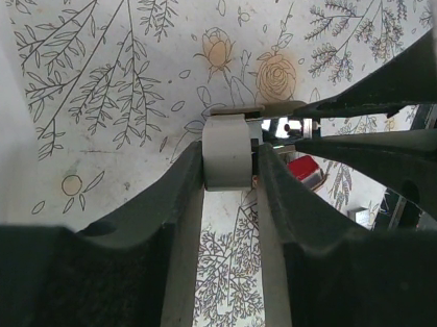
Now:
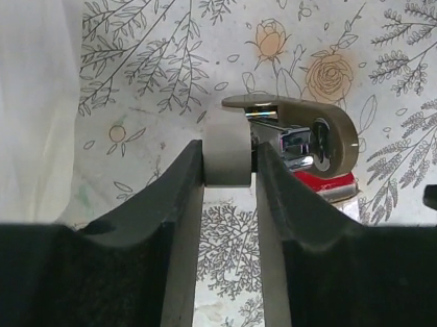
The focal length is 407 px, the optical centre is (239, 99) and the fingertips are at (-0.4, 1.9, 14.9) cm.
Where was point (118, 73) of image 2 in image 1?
[61, 113]
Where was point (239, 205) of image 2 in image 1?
[218, 229]
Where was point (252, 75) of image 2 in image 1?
[207, 89]
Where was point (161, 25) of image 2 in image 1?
[102, 49]
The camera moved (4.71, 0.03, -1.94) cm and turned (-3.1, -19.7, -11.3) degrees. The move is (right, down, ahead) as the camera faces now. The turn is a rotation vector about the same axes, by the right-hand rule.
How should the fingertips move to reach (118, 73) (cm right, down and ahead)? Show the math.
Match in image 1: (61, 113)
Lens distortion: small
Corrected for the turn = (61, 113) rotated by (3.1, 19.7, 11.3) degrees = (213, 71)
Parallax in x = 213 − 118 = 95 px
Pixels from centre = 213 − 239 = -26 px
Depth = (focal length × move right − pixels from centre × move ahead) ÷ parallax = (407 × 4.71 − (-26) × (-1.94)) ÷ 95 = (1916.97 − 50.44) ÷ 95 = 1866.53 ÷ 95 = 19.6 cm
Right of the camera = (x − centre x) × depth ÷ focal length = (118 − 239) × 19.6 ÷ 407 = -5.8 cm
Down from the camera = (y − centre y) × depth ÷ focal length = (73 − 99) × 19.6 ÷ 407 = -1.3 cm
From the fingertips = (right, down, depth) − fingertips = (-5.8, -1.3, 19.6) − (-0.4, 1.9, 14.9) = (-5.4, -3.2, 4.7) cm
If I closed now, would that point be between the fingertips? no
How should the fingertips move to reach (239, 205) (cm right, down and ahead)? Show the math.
Match in image 1: (218, 229)
Lens distortion: small
Corrected for the turn = (218, 229) rotated by (3.1, 19.7, 11.3) degrees = (336, 216)
Parallax in x = 336 − 239 = 97 px
Pixels from centre = 336 − 239 = 97 px
Depth = (focal length × move right − pixels from centre × move ahead) ÷ parallax = (407 × 4.71 − 97 × (-1.94)) ÷ 97 = (1916.97 − (-188.18)) ÷ 97 = 2105.15 ÷ 97 = 21.7 cm
Right of the camera = (x − centre x) × depth ÷ focal length = (239 − 239) × 21.7 ÷ 407 = 0.0 cm
Down from the camera = (y − centre y) × depth ÷ focal length = (205 − 99) × 21.7 ÷ 407 = 5.7 cm
From the fingertips = (right, down, depth) − fingertips = (0.0, 5.7, 21.7) − (-0.4, 1.9, 14.9) = (0.4, 3.8, 6.8) cm
If I closed now, would that point be between the fingertips? no
